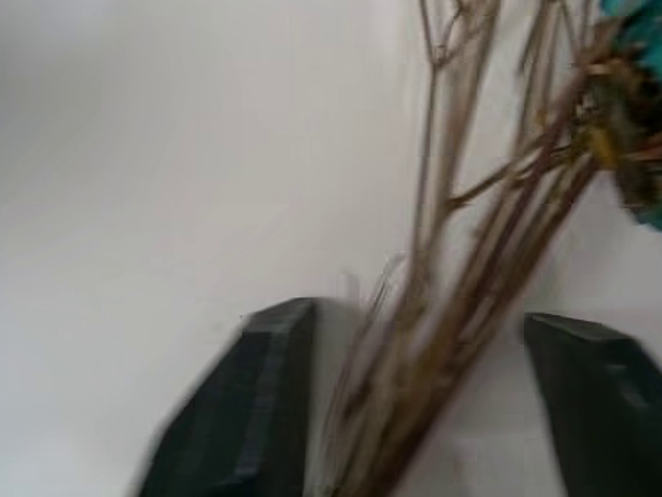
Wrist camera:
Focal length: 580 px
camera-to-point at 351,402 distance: 9.9 cm
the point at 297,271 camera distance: 10.6 cm
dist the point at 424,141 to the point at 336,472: 6.2 cm
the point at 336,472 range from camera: 9.6 cm
